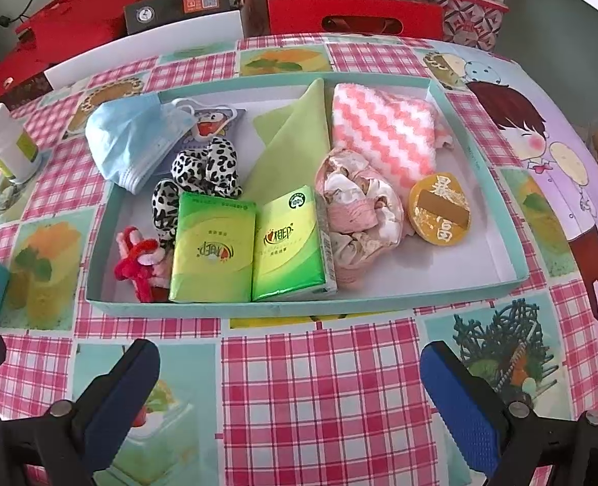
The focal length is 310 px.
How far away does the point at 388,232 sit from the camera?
0.190m

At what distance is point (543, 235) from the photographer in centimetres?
21.1

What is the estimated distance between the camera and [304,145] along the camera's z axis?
236 mm

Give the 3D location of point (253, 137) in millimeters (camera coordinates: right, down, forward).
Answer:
(-40, -96, 271)

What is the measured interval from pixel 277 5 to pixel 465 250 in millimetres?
490

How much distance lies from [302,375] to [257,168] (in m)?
0.149

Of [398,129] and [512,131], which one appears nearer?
[398,129]

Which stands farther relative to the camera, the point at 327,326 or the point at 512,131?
the point at 512,131

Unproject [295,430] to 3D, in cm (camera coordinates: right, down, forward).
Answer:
(-0.1, 10.6, 15.5)

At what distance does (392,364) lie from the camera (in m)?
0.173

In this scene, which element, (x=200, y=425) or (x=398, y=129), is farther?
(x=398, y=129)

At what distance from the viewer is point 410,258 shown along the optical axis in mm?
206

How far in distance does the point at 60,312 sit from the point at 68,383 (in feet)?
0.199

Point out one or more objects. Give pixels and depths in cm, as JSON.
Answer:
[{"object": "blue face mask", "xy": [133, 141], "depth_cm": 20.3}, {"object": "leopard-print scrunchie", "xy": [199, 175], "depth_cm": 20.5}, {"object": "pink zigzag towel", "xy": [383, 129], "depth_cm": 22.6}, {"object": "green cloth", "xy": [296, 129], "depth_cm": 24.1}, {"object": "shallow teal tray", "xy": [490, 265], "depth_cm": 19.9}]

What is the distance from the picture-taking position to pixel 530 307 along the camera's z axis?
0.598 feet

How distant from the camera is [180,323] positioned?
191mm

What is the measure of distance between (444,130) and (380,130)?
0.076 m

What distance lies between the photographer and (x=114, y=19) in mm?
366
